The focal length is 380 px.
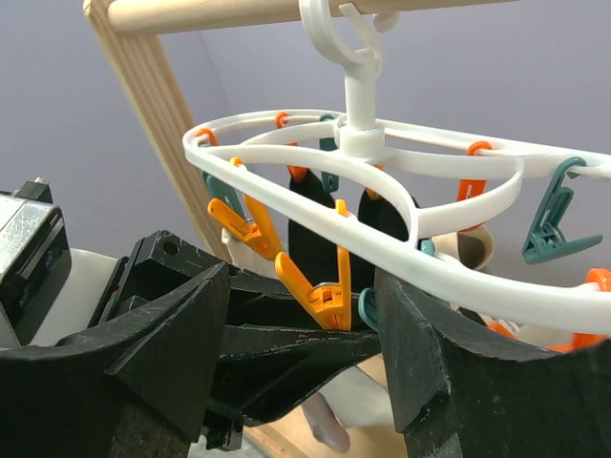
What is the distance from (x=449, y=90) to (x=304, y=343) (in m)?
0.388

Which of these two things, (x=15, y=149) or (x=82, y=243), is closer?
(x=15, y=149)

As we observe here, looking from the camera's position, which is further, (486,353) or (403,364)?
(403,364)

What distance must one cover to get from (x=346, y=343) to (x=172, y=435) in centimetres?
10.0

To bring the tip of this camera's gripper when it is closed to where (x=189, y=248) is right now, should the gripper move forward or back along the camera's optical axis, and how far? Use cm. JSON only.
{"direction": "forward", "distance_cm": 3.9}

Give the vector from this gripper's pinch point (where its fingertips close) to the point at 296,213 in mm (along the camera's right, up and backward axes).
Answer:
(-2, 24, -7)

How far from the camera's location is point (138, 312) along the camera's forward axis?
0.096m

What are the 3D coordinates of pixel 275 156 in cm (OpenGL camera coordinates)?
(-2.2, 4.2, -22.1)

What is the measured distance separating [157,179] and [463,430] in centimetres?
71.1

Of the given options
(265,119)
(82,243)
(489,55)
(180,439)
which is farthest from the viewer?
(82,243)

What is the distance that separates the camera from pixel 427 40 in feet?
1.422

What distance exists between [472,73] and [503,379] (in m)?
0.451

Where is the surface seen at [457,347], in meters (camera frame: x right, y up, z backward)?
(0.026, -0.022, -0.068)

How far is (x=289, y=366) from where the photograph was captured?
0.182 meters

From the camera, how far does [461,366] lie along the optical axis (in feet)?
0.195

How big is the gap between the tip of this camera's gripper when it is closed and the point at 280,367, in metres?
0.059

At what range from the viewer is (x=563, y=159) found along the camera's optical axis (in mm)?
180

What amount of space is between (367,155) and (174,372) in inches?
5.60

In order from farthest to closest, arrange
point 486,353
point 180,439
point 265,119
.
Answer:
point 265,119
point 180,439
point 486,353

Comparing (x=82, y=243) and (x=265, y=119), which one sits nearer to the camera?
(x=265, y=119)

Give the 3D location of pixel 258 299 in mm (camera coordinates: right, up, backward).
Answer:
(-27, -36, -187)

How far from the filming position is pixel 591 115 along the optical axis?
0.369m

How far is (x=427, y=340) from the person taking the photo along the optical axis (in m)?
0.078

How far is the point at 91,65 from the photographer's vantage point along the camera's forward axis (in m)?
0.565

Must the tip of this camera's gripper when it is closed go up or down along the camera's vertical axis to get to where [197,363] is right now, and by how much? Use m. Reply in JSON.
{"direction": "down", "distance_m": 0.021}

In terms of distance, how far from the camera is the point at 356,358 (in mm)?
188
